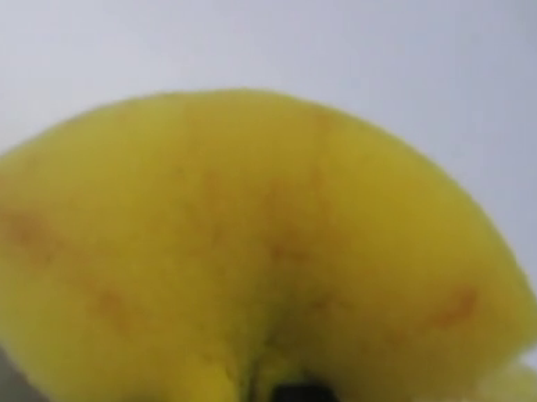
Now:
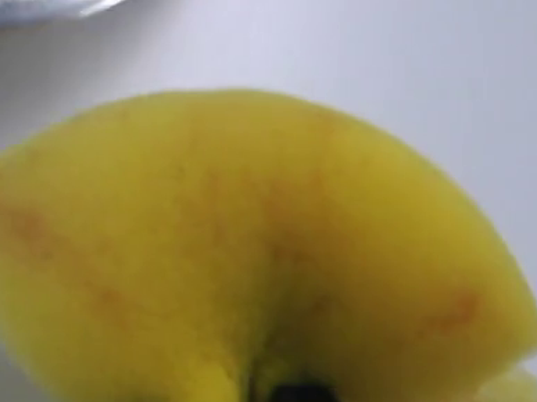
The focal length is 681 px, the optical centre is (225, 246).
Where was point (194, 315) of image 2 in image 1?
moved
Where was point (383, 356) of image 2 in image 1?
moved
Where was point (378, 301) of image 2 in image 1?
moved
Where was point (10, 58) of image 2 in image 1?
out of view
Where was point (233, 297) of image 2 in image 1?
moved
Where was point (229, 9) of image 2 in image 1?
out of view
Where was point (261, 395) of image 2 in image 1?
moved
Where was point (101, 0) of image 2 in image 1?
out of view
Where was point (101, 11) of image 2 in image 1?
out of view
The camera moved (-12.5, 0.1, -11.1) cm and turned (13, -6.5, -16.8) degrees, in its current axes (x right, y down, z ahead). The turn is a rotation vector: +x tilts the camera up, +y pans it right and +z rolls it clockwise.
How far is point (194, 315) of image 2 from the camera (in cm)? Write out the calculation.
Same point in image 1: it moved, so can't triangulate
Depth by eye: about 10.3 cm
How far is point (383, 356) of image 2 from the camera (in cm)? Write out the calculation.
Same point in image 1: it moved, so can't triangulate
Depth by eye: about 10.8 cm
